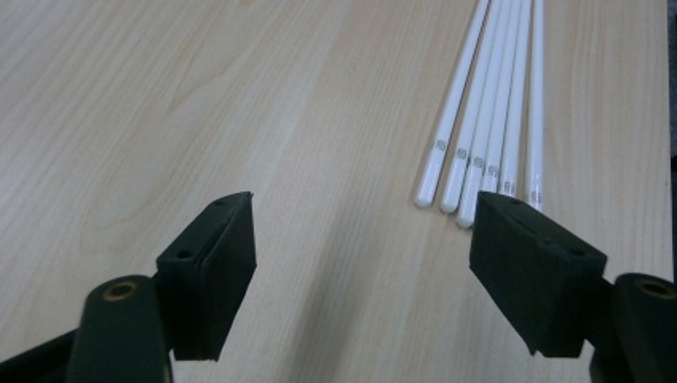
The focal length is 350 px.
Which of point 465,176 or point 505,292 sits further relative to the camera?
point 465,176

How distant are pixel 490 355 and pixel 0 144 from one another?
0.859ft

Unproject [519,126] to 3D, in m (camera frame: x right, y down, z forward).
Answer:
(0.093, -0.033, 0.177)

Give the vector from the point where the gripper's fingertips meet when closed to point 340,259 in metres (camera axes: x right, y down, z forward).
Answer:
(-0.009, 0.023, 0.045)

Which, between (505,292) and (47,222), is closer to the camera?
(505,292)

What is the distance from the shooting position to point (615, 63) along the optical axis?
0.201 metres

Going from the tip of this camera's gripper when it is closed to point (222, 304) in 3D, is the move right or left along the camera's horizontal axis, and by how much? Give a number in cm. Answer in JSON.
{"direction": "left", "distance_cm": 3.6}

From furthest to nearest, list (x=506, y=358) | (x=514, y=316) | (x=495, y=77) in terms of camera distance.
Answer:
(x=495, y=77)
(x=506, y=358)
(x=514, y=316)

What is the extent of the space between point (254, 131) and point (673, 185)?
21.7cm

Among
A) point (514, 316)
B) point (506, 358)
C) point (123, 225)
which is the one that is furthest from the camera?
point (123, 225)

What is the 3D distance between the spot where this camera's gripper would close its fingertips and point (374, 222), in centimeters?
5.2

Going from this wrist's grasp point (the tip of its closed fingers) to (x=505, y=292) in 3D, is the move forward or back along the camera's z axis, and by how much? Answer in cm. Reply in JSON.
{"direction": "back", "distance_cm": 2.7}

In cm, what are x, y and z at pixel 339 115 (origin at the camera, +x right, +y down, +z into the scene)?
(0.0, -4.1, 18.7)

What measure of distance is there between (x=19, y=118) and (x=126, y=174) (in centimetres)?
7.4

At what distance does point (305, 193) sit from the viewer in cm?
17.1

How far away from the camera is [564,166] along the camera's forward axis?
0.574 ft

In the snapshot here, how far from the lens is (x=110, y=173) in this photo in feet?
0.574

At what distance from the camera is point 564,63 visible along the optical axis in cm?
20.1

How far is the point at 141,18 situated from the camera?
21.5cm

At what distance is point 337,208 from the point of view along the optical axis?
168mm

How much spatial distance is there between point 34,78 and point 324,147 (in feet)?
0.570

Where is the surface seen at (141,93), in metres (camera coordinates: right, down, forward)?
(-0.111, -0.055, 0.193)

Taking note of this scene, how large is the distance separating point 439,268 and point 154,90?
0.180 m

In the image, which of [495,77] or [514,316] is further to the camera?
[495,77]

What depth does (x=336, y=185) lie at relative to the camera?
172mm

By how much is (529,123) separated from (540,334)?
0.137 m

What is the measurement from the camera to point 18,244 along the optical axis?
0.531 ft
